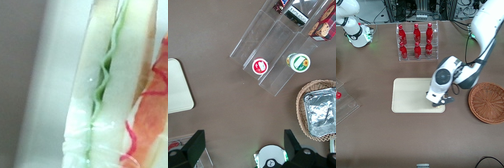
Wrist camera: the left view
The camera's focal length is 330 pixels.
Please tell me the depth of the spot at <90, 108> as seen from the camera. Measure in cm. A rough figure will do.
Roughly 12 centimeters.
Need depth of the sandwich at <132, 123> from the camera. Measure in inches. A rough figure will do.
About 4 inches.
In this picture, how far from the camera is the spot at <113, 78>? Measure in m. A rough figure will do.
Somewhere near 0.12 meters.
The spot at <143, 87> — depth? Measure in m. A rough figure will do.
0.11 meters or so.
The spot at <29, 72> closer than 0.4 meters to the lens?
yes
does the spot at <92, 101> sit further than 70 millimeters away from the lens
yes
